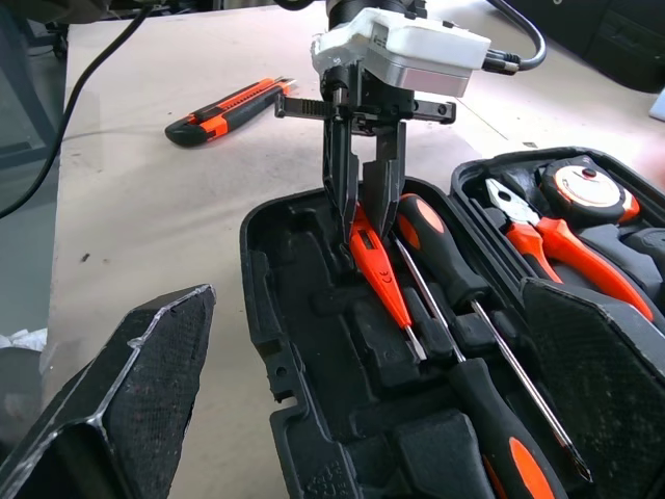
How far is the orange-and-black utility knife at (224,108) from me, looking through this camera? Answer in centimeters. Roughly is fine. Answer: 37 centimeters, roughly.
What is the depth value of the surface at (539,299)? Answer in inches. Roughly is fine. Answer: Roughly 4 inches.
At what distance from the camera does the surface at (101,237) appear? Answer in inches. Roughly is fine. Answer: About 11 inches from the camera.
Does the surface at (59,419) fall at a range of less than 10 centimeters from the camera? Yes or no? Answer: yes
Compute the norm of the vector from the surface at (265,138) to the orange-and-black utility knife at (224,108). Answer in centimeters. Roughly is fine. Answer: I get 5 centimeters.
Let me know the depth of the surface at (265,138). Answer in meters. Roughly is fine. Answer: Somewhere near 0.36 meters.
